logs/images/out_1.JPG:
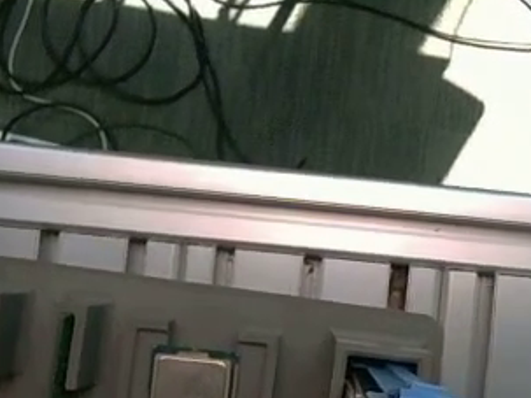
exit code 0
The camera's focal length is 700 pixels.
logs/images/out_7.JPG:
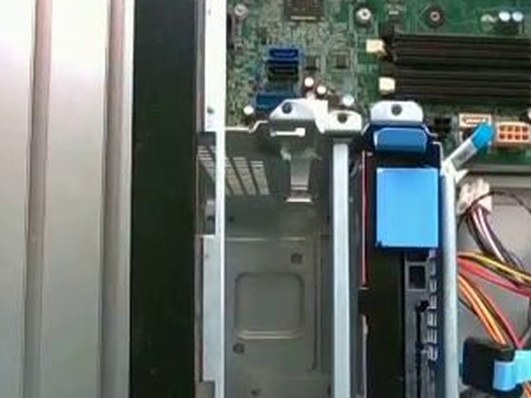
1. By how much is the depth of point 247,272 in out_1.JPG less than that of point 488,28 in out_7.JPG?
6.2 cm
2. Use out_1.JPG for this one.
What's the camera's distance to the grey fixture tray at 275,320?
30.4 cm
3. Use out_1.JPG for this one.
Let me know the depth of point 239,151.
119.3 cm
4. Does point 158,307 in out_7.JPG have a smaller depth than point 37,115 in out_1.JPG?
yes
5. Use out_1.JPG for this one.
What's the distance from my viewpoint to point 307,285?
31.6 cm
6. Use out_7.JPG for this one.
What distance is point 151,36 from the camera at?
21.9 cm
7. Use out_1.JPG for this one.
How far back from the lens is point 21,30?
126.4 cm
